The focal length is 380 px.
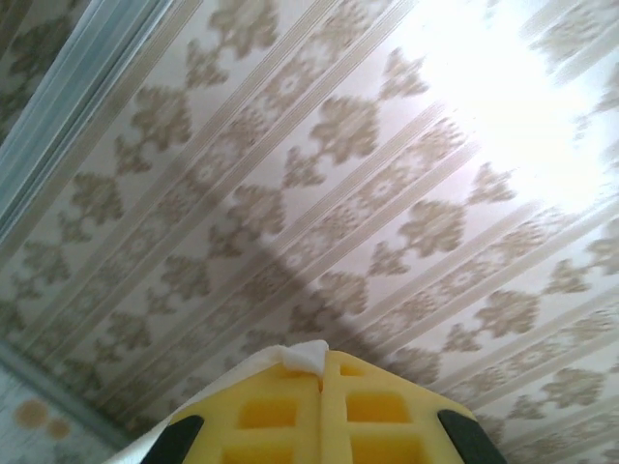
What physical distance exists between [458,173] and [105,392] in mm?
597

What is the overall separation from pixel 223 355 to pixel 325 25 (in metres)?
0.422

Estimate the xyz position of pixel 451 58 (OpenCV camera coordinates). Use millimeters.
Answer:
(126, -159, 341)

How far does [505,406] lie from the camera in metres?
0.489

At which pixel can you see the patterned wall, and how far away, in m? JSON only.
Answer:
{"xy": [319, 193], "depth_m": 0.409}

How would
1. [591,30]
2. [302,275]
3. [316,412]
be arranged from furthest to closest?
[302,275] → [591,30] → [316,412]

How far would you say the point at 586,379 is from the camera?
1.497 ft

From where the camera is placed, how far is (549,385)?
46.7 cm

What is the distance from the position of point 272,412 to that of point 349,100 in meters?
0.340

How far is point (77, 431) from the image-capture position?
541 mm

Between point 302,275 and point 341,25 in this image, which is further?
point 302,275

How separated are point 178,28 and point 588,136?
405 mm

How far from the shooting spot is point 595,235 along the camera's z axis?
386 mm

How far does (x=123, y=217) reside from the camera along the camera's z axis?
0.453 m

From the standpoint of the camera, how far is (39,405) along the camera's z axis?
0.526 meters

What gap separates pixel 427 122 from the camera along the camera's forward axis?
0.366 m

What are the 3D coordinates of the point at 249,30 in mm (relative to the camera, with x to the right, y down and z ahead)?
(-60, -191, 354)

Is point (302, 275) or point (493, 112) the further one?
point (302, 275)
